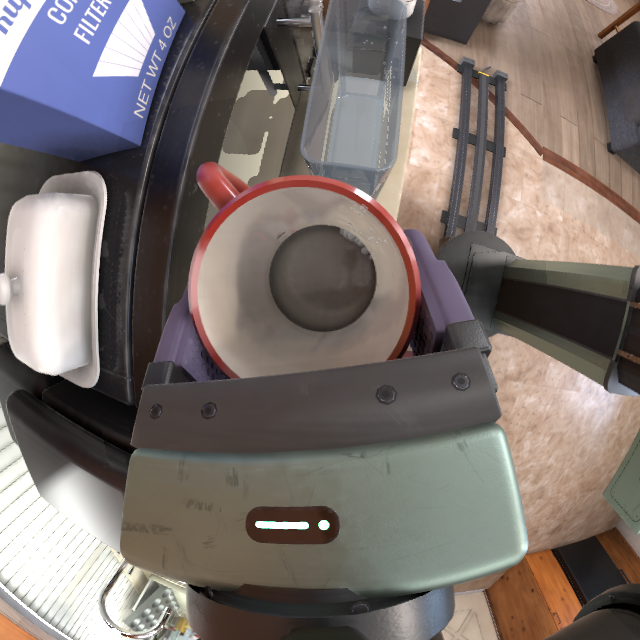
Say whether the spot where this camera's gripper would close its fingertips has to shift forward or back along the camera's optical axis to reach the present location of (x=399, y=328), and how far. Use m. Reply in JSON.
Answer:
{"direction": "back", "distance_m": 0.033}

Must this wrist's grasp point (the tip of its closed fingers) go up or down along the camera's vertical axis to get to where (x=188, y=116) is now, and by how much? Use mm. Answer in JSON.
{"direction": "up", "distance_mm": 109}

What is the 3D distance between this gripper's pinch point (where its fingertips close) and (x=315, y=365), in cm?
4.0

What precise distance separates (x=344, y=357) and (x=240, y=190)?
0.101 m

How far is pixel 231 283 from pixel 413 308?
7.9 centimetres

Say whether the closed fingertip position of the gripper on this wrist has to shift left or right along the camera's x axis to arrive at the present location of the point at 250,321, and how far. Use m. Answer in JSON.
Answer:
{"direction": "left", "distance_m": 0.029}

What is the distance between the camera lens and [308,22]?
0.166 metres

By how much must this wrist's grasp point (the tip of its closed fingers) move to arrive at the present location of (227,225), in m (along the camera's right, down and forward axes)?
(-0.028, -0.014, -0.035)

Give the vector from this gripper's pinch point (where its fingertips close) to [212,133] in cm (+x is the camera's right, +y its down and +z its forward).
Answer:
(-6.8, -10.8, 3.0)

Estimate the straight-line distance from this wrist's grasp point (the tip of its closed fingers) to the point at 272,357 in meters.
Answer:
0.040

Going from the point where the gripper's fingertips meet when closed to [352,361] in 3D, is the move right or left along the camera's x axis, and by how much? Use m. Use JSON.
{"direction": "right", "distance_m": 0.019}

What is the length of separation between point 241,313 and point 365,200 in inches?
3.10

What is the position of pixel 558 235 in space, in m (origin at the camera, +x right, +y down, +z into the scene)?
(1.274, -0.451, 1.138)

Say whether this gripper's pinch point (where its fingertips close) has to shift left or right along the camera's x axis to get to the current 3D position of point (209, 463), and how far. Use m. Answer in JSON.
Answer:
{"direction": "left", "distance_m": 0.020}

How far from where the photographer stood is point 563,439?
53.79 inches

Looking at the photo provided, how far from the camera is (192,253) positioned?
0.608 feet

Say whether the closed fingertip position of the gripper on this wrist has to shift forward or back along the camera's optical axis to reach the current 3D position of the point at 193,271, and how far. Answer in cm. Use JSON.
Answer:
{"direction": "back", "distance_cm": 3.7}

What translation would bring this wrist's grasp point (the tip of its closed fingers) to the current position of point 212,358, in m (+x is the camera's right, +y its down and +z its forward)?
(-0.034, 0.033, -0.031)

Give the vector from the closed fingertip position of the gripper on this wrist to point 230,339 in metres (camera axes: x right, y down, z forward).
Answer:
(-0.031, 0.027, -0.016)

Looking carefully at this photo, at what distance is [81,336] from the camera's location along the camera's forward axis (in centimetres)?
15.6
